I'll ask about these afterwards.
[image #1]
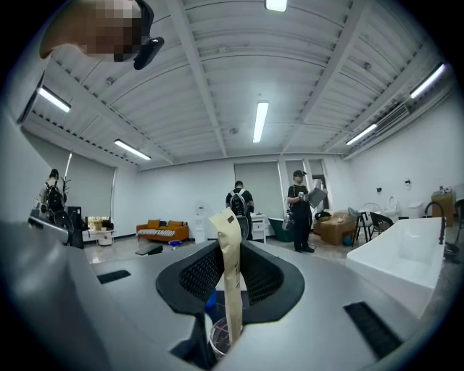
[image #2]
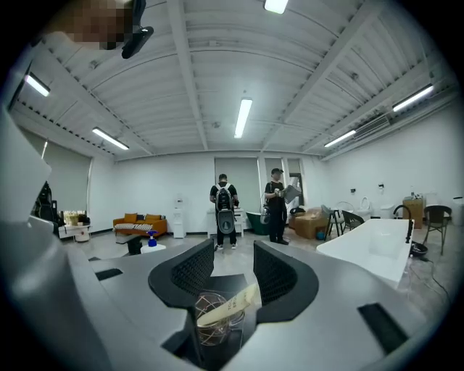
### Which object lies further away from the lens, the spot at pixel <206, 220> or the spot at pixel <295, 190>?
The spot at pixel <206, 220>, it's more distant.

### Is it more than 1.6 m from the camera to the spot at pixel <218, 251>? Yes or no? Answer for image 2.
Yes

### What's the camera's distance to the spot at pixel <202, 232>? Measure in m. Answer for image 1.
3.16 m or so.

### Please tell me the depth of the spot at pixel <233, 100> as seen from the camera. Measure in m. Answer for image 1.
Roughly 1.69 m from the viewpoint.

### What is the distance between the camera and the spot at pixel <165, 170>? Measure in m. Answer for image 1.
3.87 m or so.

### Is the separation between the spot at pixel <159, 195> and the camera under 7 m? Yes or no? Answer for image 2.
Yes

